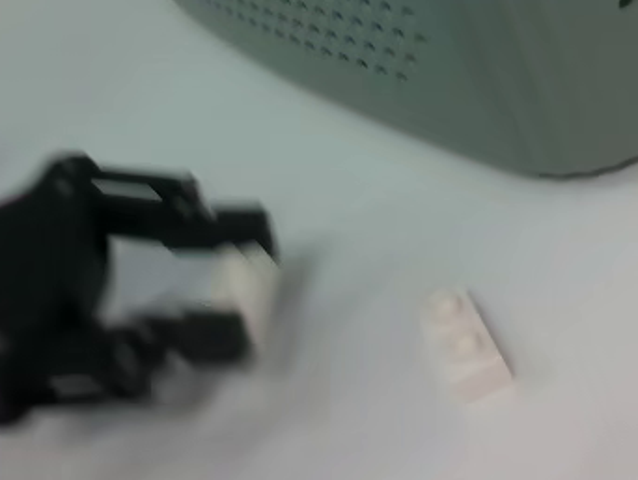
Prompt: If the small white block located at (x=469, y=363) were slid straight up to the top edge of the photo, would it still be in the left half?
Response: no

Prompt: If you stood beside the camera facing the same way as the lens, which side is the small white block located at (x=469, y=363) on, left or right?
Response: right

